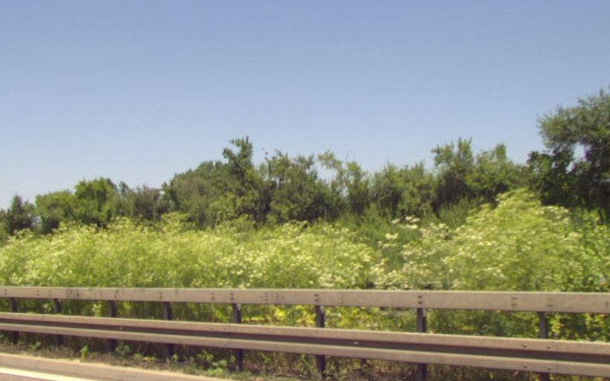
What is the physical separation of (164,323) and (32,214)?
48.5 metres

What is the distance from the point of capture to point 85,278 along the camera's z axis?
11.1m

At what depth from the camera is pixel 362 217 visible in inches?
1557

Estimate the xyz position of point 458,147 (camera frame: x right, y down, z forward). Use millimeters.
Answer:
(7064, -1881, 35396)

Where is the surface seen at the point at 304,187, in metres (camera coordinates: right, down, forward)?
(-0.09, -0.12, 40.43)

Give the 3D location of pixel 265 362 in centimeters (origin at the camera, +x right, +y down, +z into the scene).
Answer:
(-55, 233, 1013)

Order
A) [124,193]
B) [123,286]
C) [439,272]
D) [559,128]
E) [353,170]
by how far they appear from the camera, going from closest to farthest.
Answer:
[439,272] < [123,286] < [559,128] < [353,170] < [124,193]

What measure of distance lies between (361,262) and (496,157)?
89.5ft

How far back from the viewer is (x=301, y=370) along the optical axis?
9.45 metres

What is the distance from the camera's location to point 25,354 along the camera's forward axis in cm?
1171

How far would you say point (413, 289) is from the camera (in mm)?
8740

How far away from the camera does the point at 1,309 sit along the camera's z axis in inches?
517

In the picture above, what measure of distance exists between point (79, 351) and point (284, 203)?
30109 mm

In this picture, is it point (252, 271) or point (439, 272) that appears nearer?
point (439, 272)

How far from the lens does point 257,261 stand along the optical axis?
1032cm

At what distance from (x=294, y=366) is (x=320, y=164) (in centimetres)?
2927

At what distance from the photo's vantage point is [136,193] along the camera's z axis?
49120 mm

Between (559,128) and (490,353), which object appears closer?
(490,353)

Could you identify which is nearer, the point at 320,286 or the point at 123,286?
the point at 320,286

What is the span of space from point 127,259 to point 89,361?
5.33ft

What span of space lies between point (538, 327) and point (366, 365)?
8.35 feet

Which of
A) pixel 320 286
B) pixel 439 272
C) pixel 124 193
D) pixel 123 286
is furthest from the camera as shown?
pixel 124 193

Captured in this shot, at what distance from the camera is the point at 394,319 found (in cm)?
988
